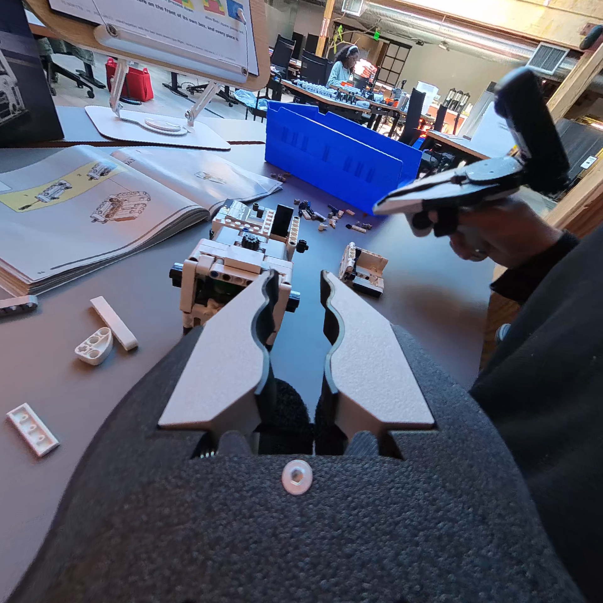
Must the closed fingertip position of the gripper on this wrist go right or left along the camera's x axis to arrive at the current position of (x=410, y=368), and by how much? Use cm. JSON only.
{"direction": "right", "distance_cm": 3.4}

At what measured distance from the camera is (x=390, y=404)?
2.67 inches

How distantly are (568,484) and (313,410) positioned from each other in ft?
0.46

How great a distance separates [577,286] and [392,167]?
319 mm

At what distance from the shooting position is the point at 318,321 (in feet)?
0.81

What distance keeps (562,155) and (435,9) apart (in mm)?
7616

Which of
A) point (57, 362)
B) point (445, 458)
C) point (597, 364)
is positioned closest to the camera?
point (445, 458)

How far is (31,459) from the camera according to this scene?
12.6cm

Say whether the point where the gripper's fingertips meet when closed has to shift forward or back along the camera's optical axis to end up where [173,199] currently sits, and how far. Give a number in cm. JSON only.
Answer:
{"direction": "forward", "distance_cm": 13.3}

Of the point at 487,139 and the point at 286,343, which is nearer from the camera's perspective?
the point at 286,343

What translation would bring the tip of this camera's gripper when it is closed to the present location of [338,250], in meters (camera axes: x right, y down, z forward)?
(0.053, -0.058, 0.205)

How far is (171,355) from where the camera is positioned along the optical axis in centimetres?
8.2

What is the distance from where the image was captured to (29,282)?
182mm

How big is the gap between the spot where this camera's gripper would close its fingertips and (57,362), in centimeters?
16.3

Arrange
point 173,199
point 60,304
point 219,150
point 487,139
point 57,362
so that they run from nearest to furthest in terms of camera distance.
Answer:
point 57,362 < point 60,304 < point 173,199 < point 219,150 < point 487,139

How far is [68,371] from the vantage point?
15.7 cm

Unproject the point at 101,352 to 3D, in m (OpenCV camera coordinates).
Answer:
(-0.129, 0.033, 0.163)

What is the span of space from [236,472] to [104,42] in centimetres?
50.7

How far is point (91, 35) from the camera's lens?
0.31 m

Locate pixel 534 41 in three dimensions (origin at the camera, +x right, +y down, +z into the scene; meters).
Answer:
(4.363, -4.869, 4.740)

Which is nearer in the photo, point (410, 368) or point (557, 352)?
point (410, 368)

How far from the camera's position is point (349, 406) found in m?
0.07

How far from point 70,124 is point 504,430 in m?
0.67

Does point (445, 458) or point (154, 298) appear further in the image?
point (154, 298)

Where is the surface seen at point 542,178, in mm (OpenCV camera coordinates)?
(253, -129, 265)

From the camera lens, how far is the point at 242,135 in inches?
24.94

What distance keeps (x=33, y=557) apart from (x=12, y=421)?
0.213 feet
